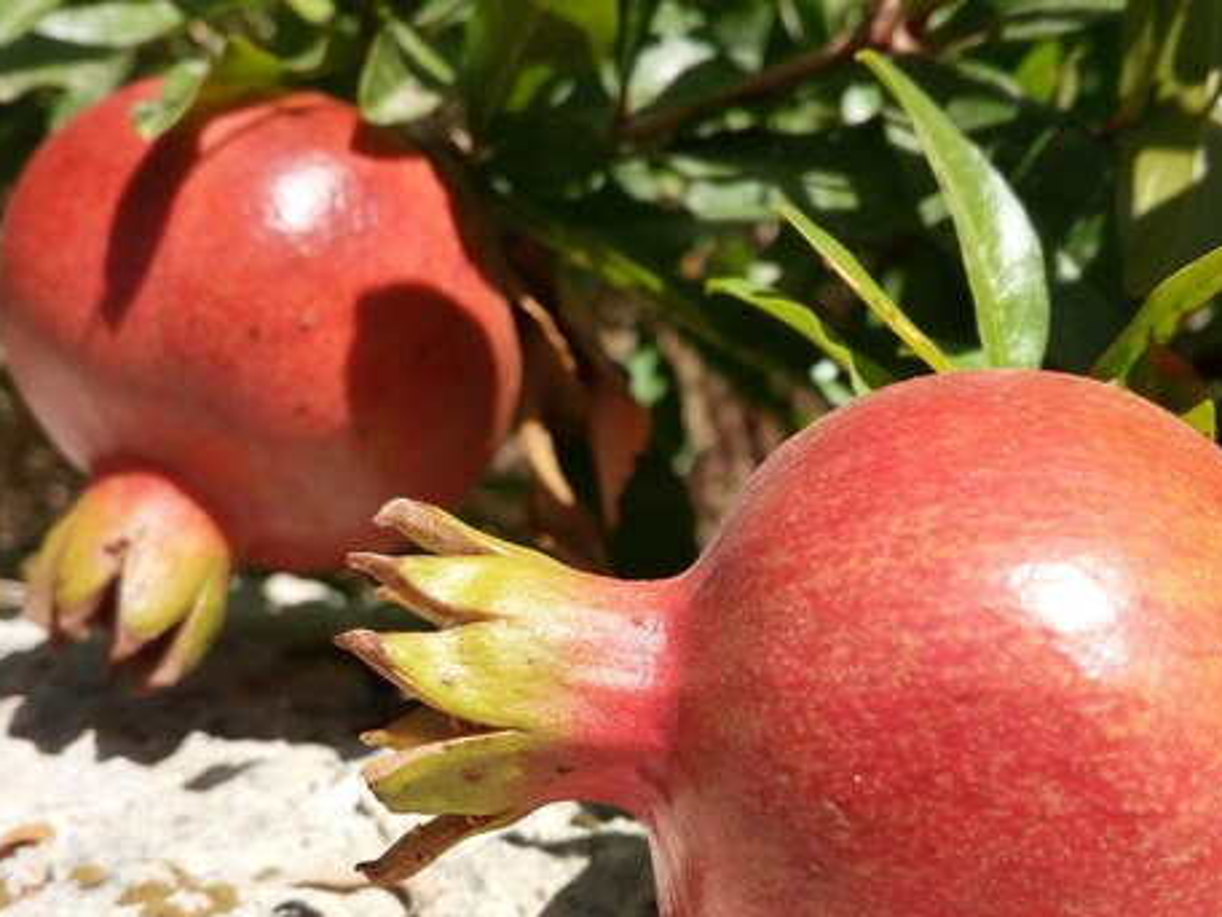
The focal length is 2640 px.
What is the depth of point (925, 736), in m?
0.279
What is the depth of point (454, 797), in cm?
30.7
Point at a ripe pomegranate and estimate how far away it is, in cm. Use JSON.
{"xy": [923, 741], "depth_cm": 28.0}
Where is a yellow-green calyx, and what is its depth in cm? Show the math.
Pixel: (497, 682)
Edge pixels: (419, 870), (526, 548)
Size in the image = √((526 − 419)² + (870 − 548)²) = 339 px
Real size ≈ 4.0 cm
Distance from the camera = focal length × real size / size in the image = 2640 × 4.0 / 339 = 31.2 cm
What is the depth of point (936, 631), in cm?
28.0
